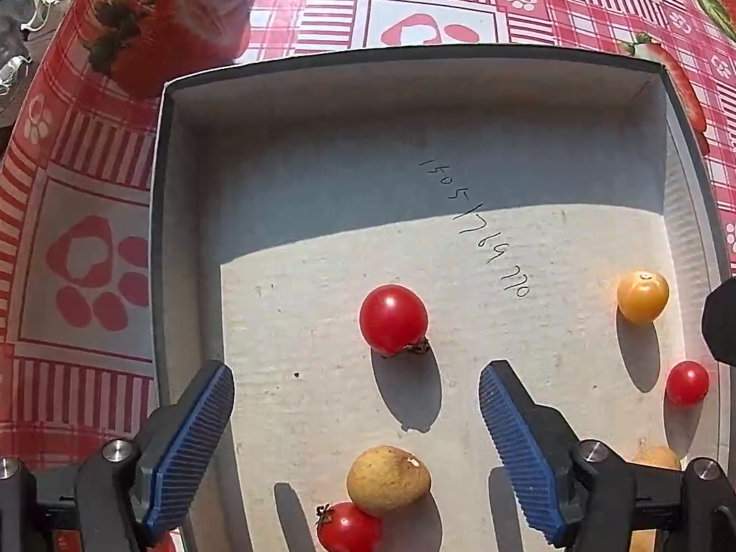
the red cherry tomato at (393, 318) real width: 0.9 inches
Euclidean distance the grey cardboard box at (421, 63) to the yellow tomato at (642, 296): 4.7 inches
